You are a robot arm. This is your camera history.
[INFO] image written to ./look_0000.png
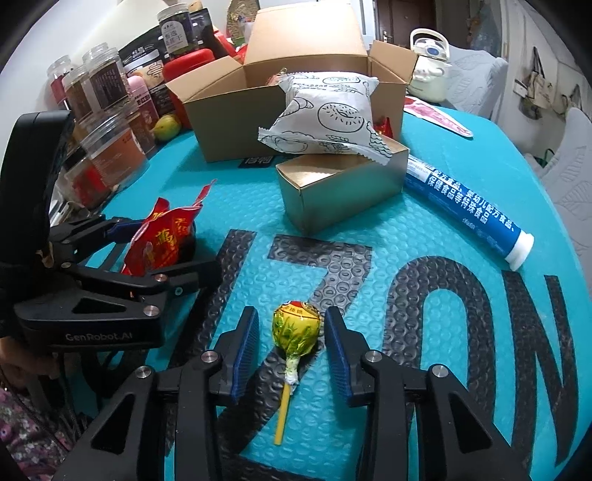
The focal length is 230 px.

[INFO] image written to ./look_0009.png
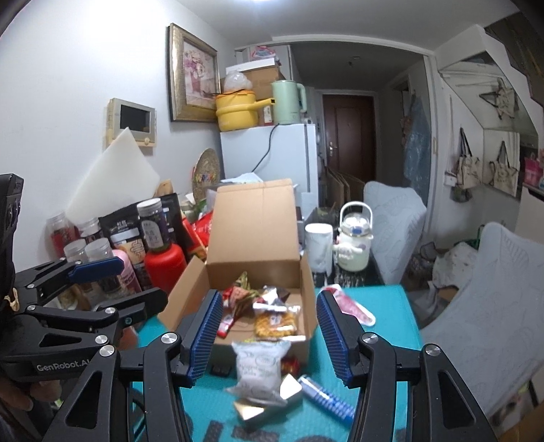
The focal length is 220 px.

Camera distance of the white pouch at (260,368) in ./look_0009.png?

I'd say 24.8cm.

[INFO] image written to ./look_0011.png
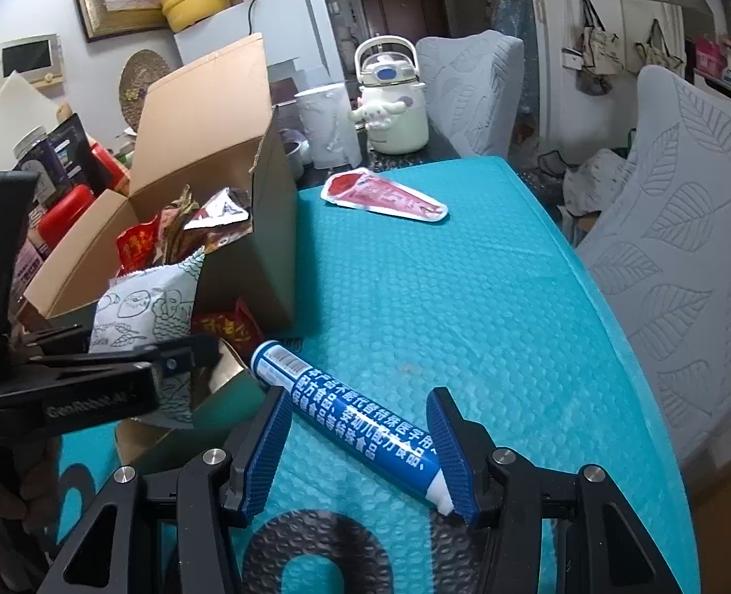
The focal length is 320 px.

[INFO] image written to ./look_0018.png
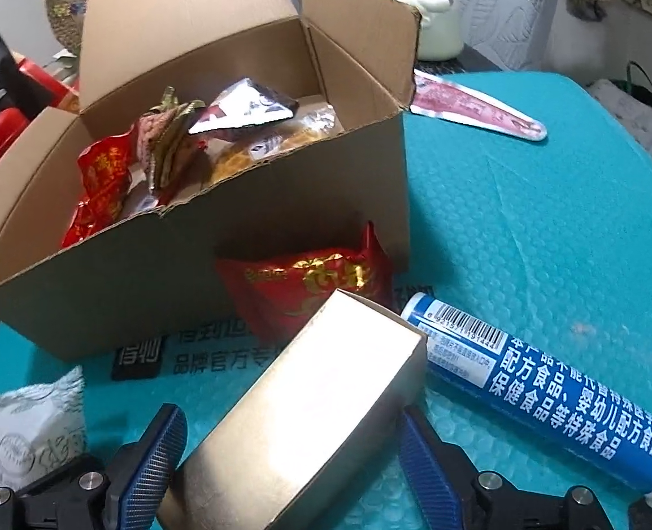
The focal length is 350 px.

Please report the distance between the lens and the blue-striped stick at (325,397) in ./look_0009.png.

The camera is 24.3cm from the blue-striped stick at (325,397) in ./look_0009.png.

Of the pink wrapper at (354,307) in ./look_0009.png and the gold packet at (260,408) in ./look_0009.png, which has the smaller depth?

The gold packet, I think.

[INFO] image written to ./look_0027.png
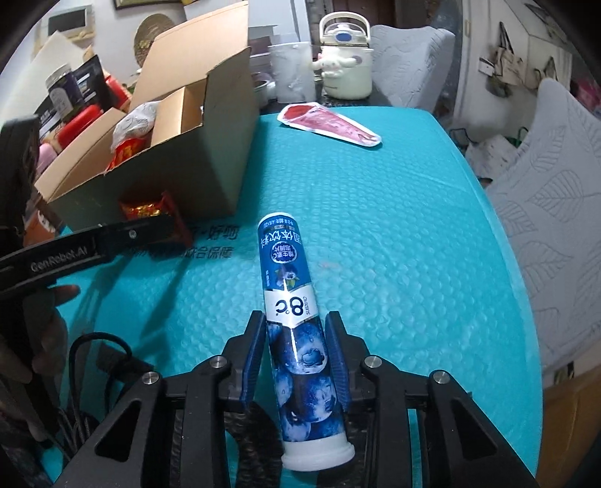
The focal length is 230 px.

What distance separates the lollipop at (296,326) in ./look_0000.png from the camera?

Approximately 10.5cm.

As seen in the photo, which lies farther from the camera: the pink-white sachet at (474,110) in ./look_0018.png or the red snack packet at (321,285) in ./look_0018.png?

The pink-white sachet is the farther one.

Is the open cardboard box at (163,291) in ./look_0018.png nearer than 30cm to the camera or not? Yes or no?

yes

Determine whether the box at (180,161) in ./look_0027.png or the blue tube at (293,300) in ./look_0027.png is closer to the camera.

Pretty sure it's the blue tube.

